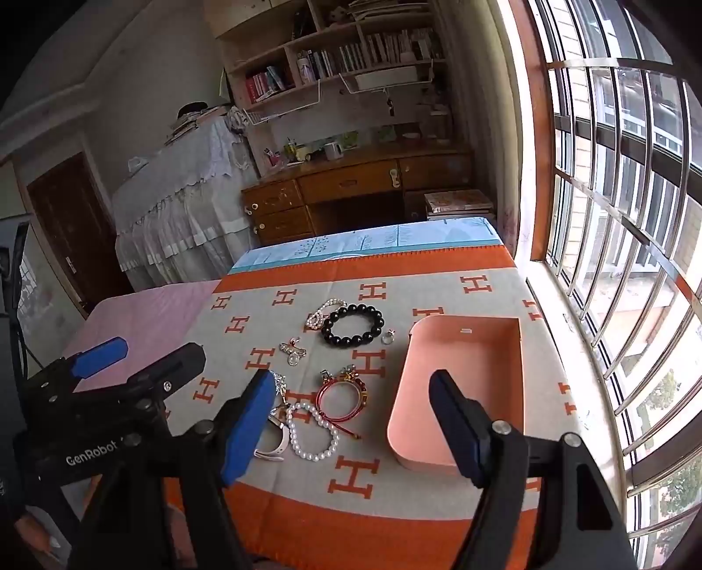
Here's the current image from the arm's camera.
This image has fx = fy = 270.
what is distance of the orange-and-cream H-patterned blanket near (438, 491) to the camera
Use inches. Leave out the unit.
8.0
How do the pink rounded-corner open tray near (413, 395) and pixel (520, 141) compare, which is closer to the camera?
pink rounded-corner open tray near (413, 395)
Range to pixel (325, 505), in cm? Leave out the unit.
21.6
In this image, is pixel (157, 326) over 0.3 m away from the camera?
Yes.
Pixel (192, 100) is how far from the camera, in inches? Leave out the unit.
47.4
